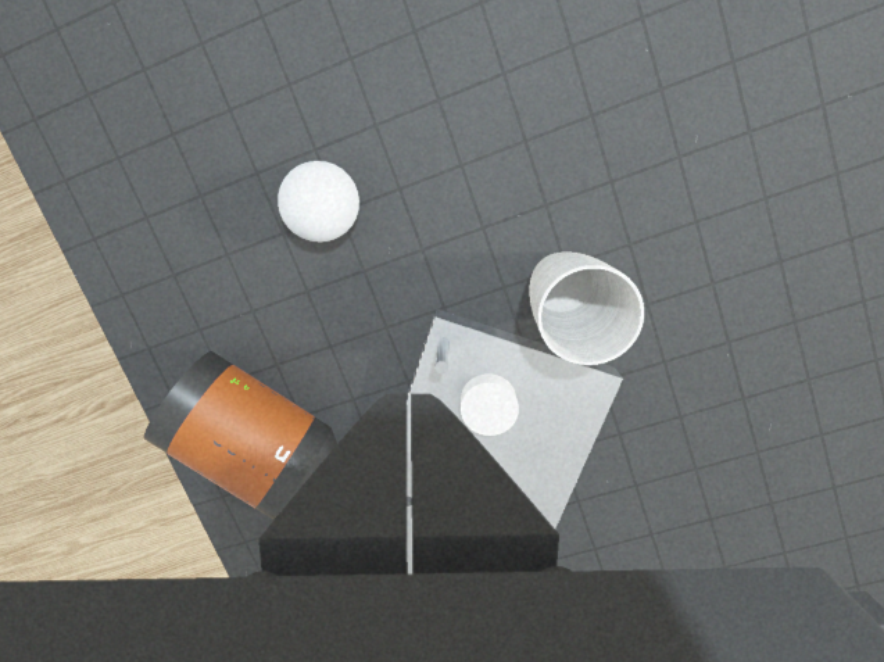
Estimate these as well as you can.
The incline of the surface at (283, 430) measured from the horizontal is 60 degrees.
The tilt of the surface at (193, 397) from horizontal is 39 degrees.
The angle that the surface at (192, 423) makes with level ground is 17 degrees.
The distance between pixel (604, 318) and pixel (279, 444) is 7.3 in.
